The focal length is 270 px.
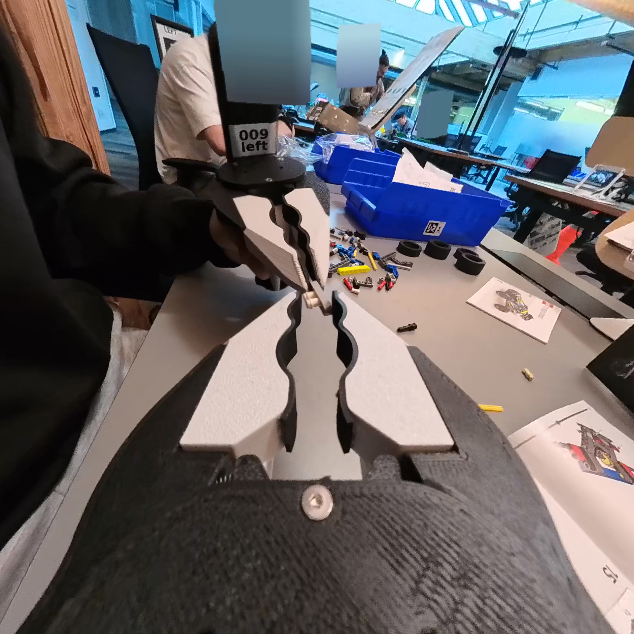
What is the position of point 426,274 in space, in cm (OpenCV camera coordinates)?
(17.7, -7.0, 43.2)

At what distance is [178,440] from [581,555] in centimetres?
23.2

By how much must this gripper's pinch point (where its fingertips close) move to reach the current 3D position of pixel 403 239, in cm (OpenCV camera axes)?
(17.7, -14.5, 39.4)

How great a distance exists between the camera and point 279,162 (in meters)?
0.232

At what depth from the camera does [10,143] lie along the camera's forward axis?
23.7cm

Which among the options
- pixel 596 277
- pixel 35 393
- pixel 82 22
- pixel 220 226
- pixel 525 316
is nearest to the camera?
pixel 35 393

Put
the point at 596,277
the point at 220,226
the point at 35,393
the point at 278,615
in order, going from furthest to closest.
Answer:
the point at 596,277, the point at 220,226, the point at 35,393, the point at 278,615

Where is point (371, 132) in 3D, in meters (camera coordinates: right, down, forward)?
(0.240, -0.811, 1.169)

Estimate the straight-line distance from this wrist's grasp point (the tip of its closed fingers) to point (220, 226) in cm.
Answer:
14.8

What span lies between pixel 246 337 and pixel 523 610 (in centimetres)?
8.8

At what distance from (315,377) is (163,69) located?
3.971 ft

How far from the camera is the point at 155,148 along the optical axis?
3.648ft

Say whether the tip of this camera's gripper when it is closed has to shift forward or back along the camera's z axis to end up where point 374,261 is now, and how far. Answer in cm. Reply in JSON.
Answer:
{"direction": "forward", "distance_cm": 28.3}

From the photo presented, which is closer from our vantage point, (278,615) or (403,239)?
(278,615)

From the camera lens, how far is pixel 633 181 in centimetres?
162.4

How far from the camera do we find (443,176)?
2.195 ft

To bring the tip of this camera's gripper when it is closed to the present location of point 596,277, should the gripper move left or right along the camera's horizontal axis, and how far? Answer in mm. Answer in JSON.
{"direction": "right", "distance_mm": 2024}

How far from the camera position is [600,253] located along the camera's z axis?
0.374 meters

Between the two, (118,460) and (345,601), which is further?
(118,460)

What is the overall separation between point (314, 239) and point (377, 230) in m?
0.387

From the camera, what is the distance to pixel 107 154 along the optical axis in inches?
122.23

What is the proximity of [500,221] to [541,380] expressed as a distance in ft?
15.984

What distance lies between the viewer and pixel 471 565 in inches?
1.67

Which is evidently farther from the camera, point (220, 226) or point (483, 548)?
point (220, 226)

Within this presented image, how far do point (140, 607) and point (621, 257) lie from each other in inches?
21.29

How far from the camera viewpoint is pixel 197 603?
0.127 ft

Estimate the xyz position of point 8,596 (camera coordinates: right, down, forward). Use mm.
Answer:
(-163, 148, 140)
